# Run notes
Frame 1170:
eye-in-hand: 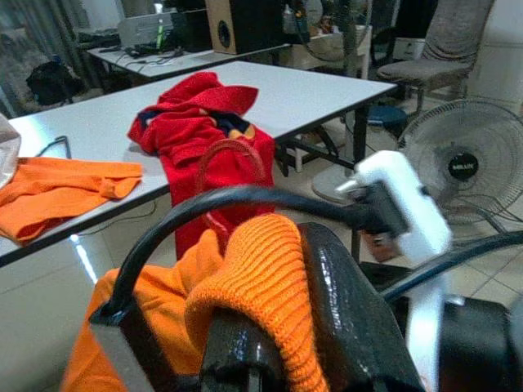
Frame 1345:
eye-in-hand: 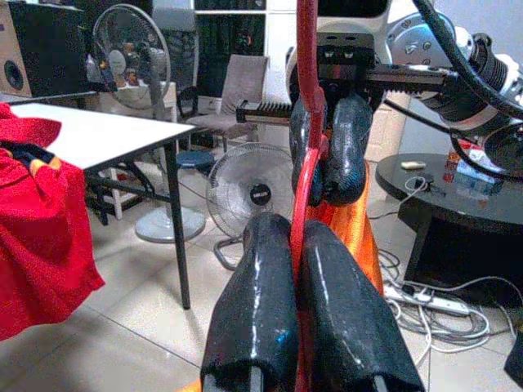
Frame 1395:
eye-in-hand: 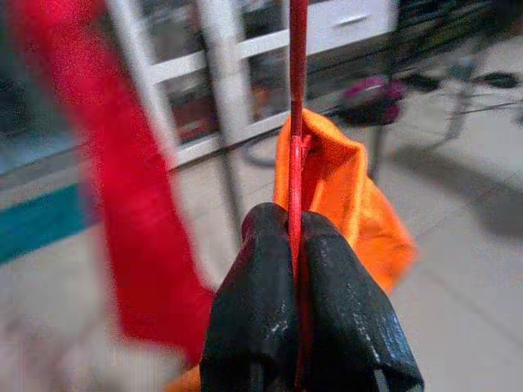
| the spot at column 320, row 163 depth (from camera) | 13.7 cm |
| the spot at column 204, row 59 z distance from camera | 55.3 cm |
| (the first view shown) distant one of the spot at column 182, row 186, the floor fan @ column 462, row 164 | The floor fan @ column 462, row 164 |
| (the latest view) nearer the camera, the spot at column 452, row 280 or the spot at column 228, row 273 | The spot at column 228, row 273 |
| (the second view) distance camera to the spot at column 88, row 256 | 67.8 cm |
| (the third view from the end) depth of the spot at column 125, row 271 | 9.7 cm |
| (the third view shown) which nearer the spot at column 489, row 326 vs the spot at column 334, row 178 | The spot at column 334, row 178 |
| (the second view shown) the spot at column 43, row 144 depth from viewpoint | 63.5 cm |
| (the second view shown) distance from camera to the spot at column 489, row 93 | 16.3 cm |
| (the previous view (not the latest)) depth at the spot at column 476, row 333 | 119.3 cm |
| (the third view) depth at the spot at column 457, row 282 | 91.7 cm |
